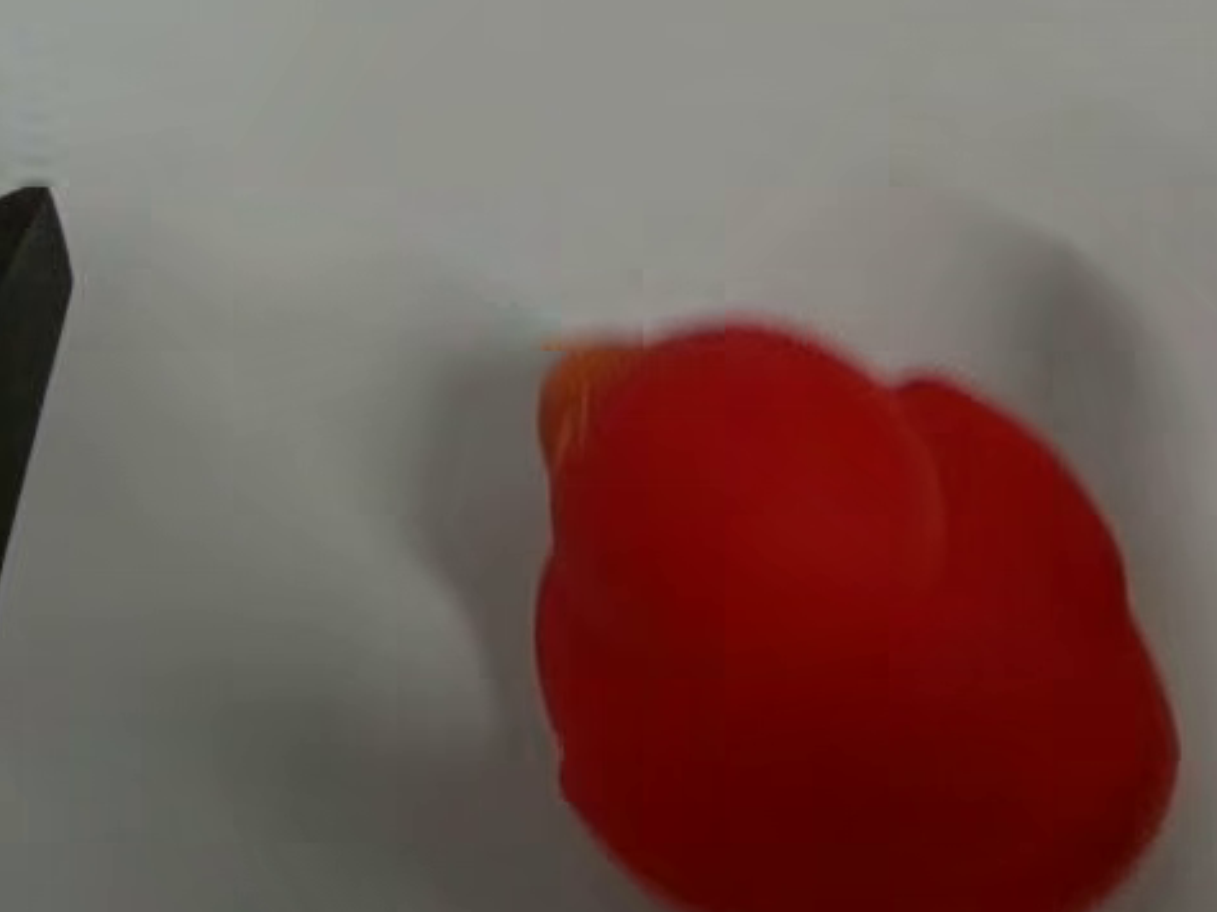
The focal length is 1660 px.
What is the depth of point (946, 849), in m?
0.120
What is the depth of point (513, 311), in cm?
15.9
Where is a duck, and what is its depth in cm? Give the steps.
Position in the image: (854, 639)
Edge pixels: (535, 632), (1145, 648)
Size in the image = sqrt((1145 - 535)**2 + (648 - 632)**2) = 610 px
Physical size ~ 4.8 cm
Depth = focal length * physical size / size in the image = 1660 * 4.8 / 610 = 13.1 cm
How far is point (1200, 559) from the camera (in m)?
0.141
